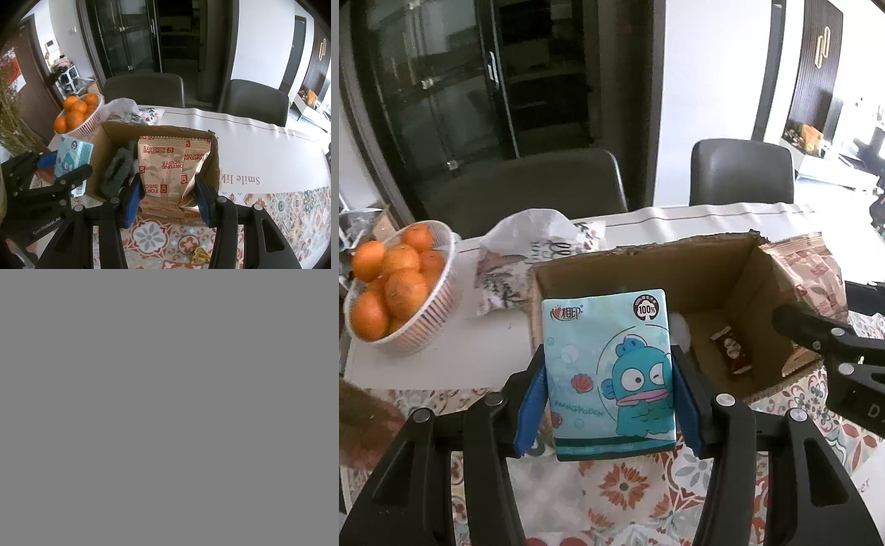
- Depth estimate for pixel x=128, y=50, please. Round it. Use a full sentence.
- Pixel x=128, y=50 is at a depth of 109 cm.
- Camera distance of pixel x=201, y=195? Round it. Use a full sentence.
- From where the picture was taken, pixel x=201, y=195 is about 8 cm away.
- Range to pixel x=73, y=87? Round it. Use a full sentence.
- The image puts pixel x=73, y=87 at a depth of 123 cm.
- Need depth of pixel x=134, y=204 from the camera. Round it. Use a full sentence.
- Pixel x=134, y=204 is at a depth of 8 cm.
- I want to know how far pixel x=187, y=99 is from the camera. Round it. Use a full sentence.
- Pixel x=187, y=99 sits 162 cm from the camera.
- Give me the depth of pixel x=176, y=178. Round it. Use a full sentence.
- Along the camera's viewing axis, pixel x=176, y=178 is 10 cm out.
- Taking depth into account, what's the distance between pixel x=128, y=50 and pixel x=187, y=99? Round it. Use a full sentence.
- Pixel x=128, y=50 and pixel x=187, y=99 are 97 cm apart.
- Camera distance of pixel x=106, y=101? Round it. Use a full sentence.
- Pixel x=106, y=101 sits 54 cm from the camera.
